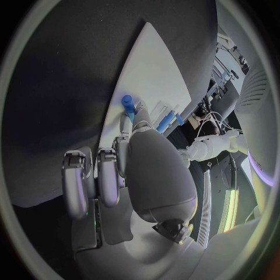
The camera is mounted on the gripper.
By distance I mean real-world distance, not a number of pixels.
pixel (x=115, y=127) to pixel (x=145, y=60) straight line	10.1 centimetres
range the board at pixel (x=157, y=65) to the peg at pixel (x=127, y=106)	6.4 centimetres
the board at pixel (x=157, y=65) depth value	8.9 centimetres
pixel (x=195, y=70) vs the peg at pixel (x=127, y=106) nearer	The peg at pixel (x=127, y=106)
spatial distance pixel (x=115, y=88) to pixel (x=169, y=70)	9.4 centimetres
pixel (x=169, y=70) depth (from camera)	10.7 centimetres
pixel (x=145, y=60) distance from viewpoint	7.6 centimetres
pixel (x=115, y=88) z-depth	8.6 centimetres
